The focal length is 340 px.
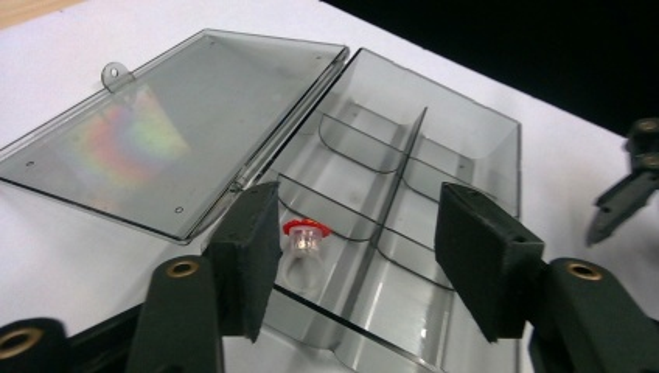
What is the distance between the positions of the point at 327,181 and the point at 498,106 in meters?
0.210

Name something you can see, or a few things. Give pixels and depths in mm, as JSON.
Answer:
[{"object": "red cap", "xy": [306, 224], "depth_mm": 169}]

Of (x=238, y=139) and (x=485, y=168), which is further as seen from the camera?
(x=485, y=168)

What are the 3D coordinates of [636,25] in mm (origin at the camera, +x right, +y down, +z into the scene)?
(336, -177, 368)

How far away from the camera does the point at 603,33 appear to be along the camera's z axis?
14.91 inches

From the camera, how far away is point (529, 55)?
0.403 metres

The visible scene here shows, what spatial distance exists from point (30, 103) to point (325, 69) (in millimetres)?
172

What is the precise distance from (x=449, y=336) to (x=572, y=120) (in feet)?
0.955

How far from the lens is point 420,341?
16.6cm

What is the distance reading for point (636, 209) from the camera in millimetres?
161

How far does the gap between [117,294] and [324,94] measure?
0.143 metres

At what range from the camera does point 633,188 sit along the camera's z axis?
0.162 metres

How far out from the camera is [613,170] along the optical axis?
1.003 feet

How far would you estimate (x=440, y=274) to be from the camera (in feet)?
0.615

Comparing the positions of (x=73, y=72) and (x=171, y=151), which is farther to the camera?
(x=73, y=72)

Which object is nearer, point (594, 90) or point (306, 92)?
point (306, 92)

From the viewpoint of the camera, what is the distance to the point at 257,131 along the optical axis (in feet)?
0.717

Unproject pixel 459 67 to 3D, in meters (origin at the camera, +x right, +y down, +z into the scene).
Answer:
(0.135, -0.124, 0.350)
